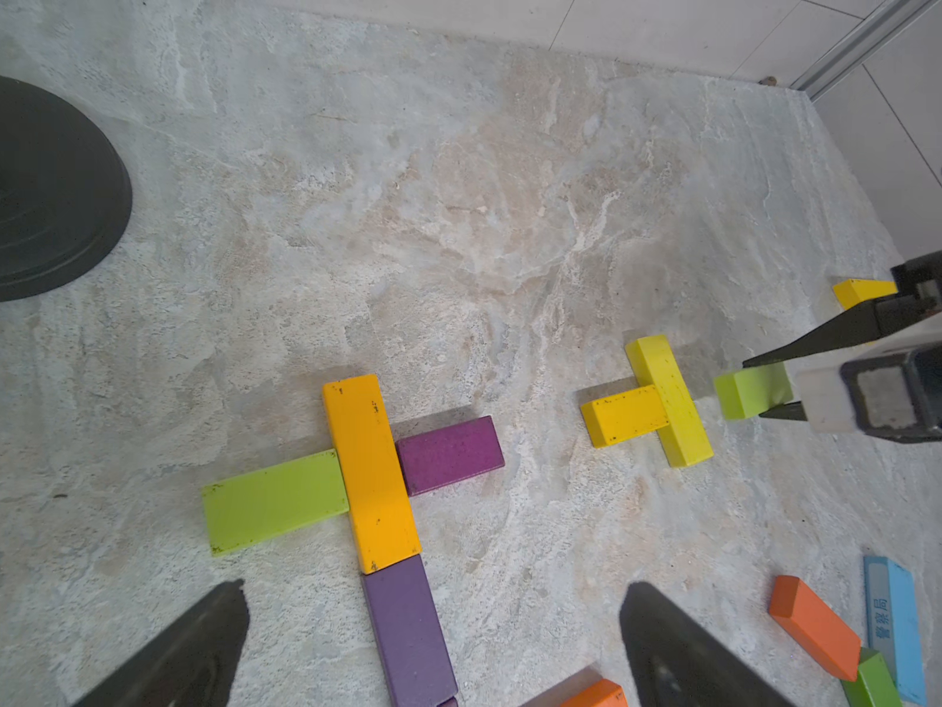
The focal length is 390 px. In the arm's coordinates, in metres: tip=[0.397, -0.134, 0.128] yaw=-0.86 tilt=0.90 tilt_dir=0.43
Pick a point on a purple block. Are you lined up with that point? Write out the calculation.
Purple block: at (450, 456)
Where the gripper would land if it went straight down: (366, 569)
Error right in the picture ~ 0.041 m
Error up in the picture ~ 0.051 m
Picture right, in the arm's axes = (cos(yaw), sin(yaw)) = (cos(-0.86), sin(-0.86)) = (0.652, -0.758)
Picture up, in the arm's axes = (-sin(yaw), cos(yaw)) = (0.758, 0.652)
Move = error right * picture right + error up * picture up = 0.041 * (0.652, -0.758) + 0.051 * (0.758, 0.652) = (0.065, 0.002) m
Target = tip + move = (0.397, -0.134) + (0.065, 0.002) = (0.462, -0.132) m
Length of the move = sqrt(0.065**2 + 0.002**2) = 0.065 m
Lined up (within 0.02 m)? 0.065 >= 0.02, so no
